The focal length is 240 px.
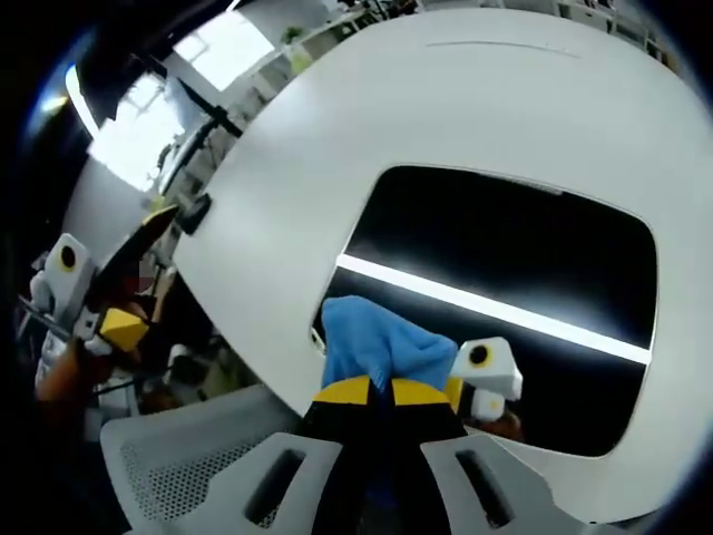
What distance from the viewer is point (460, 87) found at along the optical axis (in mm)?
199

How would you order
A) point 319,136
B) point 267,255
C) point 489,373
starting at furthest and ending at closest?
1. point 319,136
2. point 267,255
3. point 489,373

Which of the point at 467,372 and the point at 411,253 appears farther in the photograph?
the point at 411,253

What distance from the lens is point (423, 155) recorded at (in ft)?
0.60

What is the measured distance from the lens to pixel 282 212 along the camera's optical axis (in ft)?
0.79

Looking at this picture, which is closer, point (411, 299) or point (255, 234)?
point (411, 299)

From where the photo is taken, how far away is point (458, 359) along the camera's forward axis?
110 mm

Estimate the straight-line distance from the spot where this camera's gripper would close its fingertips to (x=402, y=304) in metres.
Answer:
0.04

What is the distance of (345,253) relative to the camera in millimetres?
175

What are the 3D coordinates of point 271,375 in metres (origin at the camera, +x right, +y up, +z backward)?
(-0.082, -0.087, -0.173)

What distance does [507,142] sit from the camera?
150 mm

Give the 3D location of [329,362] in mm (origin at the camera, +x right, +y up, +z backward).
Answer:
(-22, -50, -121)

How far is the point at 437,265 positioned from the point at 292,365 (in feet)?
0.43

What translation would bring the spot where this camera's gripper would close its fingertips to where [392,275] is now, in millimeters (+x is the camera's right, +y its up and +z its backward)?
(4, 53, -23)

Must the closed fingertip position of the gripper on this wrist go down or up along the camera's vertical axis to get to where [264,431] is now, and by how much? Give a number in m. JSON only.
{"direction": "down", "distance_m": 0.073}

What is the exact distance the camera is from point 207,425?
113mm

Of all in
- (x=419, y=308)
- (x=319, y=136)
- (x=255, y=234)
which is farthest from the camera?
(x=319, y=136)

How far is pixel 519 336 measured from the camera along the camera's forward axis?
0.338ft

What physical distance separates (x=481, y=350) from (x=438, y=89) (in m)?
0.28

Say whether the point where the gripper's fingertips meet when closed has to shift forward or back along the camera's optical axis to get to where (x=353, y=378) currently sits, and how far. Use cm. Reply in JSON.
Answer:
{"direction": "back", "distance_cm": 2.6}

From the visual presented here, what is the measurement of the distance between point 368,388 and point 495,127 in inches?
8.83

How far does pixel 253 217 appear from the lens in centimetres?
27.1

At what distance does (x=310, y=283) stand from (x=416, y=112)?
21.1 centimetres

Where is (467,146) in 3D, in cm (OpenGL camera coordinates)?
(8.4, 10.6, -16.6)

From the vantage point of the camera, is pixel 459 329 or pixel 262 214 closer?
pixel 459 329

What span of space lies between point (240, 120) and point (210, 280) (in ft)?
15.69

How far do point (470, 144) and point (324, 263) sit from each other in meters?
0.16
